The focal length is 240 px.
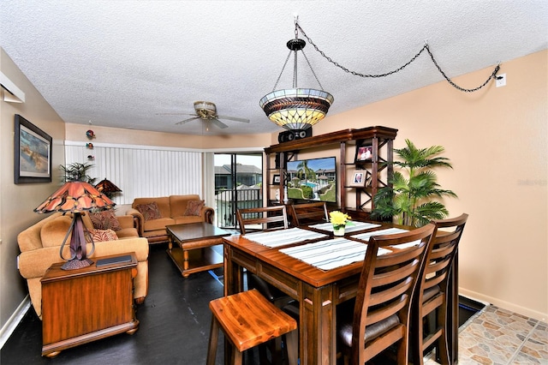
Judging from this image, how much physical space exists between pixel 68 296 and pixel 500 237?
4.06 m

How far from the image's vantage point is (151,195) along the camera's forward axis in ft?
18.4

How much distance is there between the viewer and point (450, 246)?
146 centimetres

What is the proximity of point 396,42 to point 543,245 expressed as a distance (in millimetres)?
2358

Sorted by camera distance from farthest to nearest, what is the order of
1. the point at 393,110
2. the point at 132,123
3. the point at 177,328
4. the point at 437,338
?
1. the point at 132,123
2. the point at 393,110
3. the point at 177,328
4. the point at 437,338

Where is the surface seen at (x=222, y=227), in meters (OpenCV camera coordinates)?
(-1.40, 1.21, 6.45)

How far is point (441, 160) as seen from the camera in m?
2.96

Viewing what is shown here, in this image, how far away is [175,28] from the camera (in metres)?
1.81

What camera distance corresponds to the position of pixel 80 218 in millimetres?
2008

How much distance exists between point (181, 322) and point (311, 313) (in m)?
1.67

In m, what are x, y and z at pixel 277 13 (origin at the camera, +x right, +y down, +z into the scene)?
(0.03, -1.17, 1.65)

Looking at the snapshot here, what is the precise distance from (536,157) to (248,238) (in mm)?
2833

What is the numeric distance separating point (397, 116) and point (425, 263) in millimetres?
2698

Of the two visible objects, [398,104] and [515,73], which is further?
[398,104]

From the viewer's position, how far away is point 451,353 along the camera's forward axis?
1.70 metres

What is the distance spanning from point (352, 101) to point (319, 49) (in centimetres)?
168

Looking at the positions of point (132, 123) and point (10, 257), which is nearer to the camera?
point (10, 257)

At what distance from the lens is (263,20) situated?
5.70ft

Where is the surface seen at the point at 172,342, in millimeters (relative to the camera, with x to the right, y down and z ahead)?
(-829, 1305, 1950)

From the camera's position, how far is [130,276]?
6.79 ft

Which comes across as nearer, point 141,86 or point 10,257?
point 10,257

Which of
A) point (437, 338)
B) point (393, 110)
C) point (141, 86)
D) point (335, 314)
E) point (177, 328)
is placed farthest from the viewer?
point (393, 110)

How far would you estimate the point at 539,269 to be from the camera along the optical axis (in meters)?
2.28
